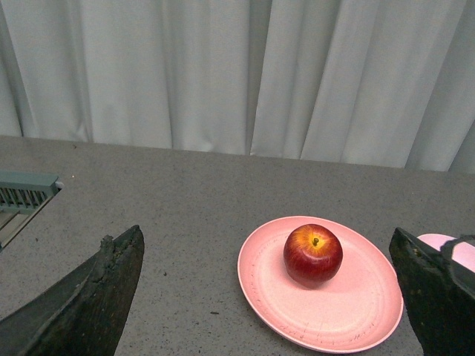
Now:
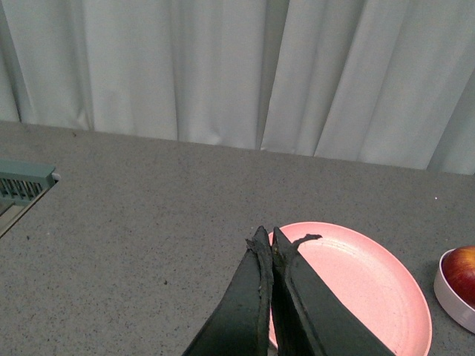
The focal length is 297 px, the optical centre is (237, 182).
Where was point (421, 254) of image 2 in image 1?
hidden
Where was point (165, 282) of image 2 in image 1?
[165, 274]
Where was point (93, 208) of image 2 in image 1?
[96, 212]
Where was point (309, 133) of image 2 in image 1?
[295, 138]
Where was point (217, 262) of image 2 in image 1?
[211, 255]
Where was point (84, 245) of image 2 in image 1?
[89, 244]
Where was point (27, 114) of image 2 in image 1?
[29, 128]
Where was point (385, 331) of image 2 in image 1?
[364, 307]
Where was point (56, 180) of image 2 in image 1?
[60, 188]
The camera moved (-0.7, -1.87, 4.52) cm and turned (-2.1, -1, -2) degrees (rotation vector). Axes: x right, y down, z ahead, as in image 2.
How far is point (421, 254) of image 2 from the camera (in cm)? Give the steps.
Match in image 1: hidden, so can't triangulate
Depth by eye ≈ 46.8 cm
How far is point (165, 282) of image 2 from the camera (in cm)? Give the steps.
Match in image 1: (165, 274)
Lens distortion: small
With the camera's turn undone = (165, 274) rotated by (2.1, 1, 2) degrees = (168, 259)
Disparity in y = 259 - 282 = -23 px
Pixels from centre = 259 - 182 = 77 px
Depth = (focal length × move down - pixels from centre × move ahead) / disparity = (297 × (-1.87) - 77 × 4.52) / (-23) = (-555.39 - 348.04) / (-23) = -903.43 / (-23) = 39.3 cm
